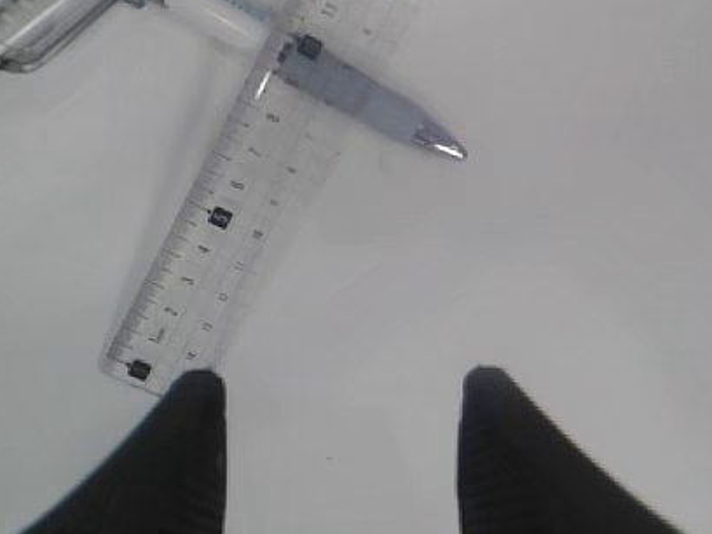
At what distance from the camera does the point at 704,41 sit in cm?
23.0

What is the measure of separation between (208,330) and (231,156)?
4.9cm

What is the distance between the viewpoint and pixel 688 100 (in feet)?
0.769

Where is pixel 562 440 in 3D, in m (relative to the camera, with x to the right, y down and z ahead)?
(0.023, 0.019, 0.098)

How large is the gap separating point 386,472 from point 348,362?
0.036 metres

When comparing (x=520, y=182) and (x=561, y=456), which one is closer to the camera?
(x=561, y=456)

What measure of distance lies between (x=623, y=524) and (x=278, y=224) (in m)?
0.157

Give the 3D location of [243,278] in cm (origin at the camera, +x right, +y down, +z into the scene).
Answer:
(-3.0, 0.3, 23.2)

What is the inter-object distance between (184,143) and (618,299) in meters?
0.129

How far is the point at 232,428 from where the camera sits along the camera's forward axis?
24.5cm

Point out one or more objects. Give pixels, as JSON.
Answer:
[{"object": "clear ruler", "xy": [292, 103]}]

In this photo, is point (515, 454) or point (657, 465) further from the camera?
point (657, 465)

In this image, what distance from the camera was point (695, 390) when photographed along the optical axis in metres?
0.260

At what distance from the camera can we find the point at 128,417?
240mm

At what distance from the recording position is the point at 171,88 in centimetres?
21.6

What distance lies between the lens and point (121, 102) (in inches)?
8.50

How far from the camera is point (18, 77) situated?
0.211m

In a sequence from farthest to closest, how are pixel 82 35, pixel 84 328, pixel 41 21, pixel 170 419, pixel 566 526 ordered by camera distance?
pixel 84 328 > pixel 82 35 > pixel 41 21 > pixel 170 419 > pixel 566 526
